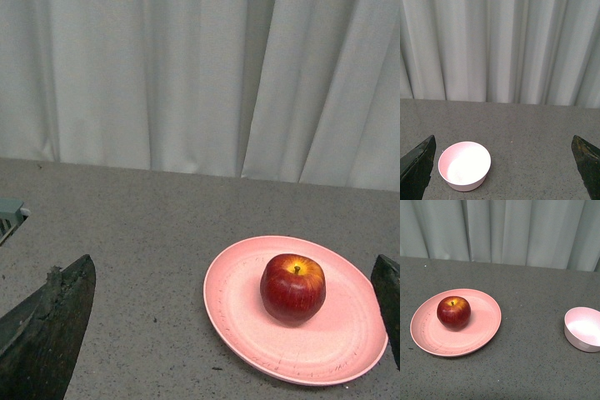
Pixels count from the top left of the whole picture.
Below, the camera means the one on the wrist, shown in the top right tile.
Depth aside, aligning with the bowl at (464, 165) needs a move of 7 centimetres to the left and 29 centimetres down.
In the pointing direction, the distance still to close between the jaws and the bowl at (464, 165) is 22 centimetres.
